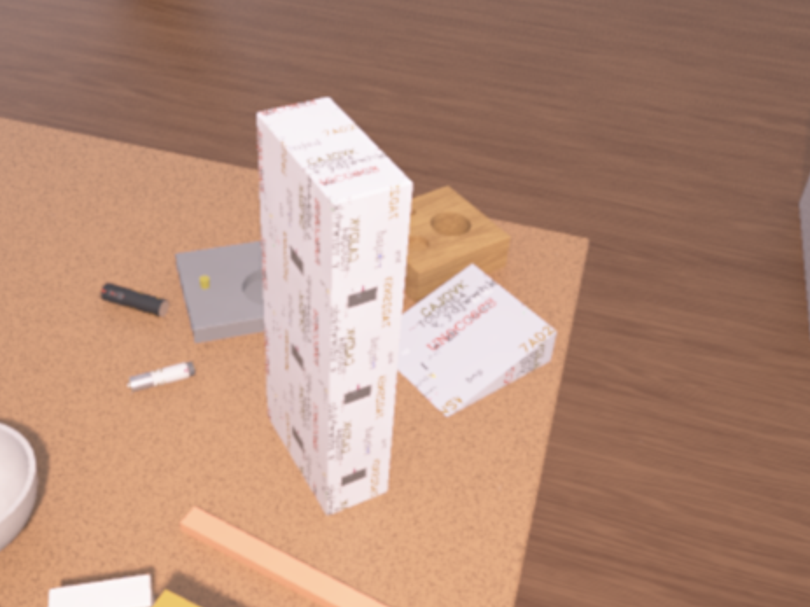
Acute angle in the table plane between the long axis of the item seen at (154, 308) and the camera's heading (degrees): 74°
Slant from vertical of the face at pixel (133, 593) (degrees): 90°
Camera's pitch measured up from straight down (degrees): 49°
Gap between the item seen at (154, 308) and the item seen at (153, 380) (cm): 6 cm
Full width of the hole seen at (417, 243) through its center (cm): 2 cm
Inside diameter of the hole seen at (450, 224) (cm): 3 cm
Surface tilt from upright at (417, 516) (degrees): 90°
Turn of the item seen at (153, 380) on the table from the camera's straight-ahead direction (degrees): 61°
